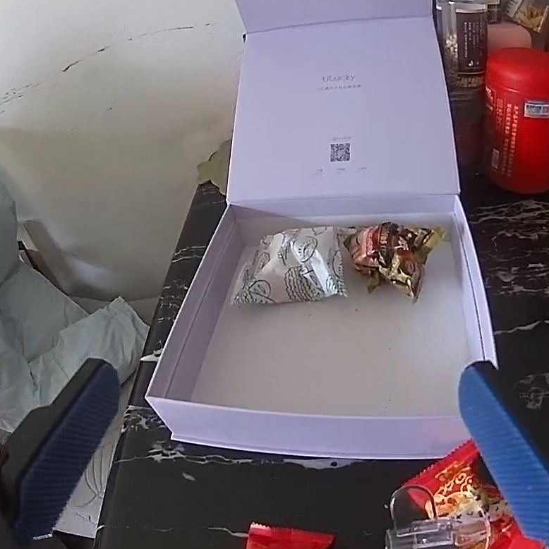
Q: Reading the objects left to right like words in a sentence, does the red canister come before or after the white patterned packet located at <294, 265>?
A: after
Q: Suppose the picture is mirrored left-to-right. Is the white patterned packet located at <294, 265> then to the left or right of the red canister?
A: right
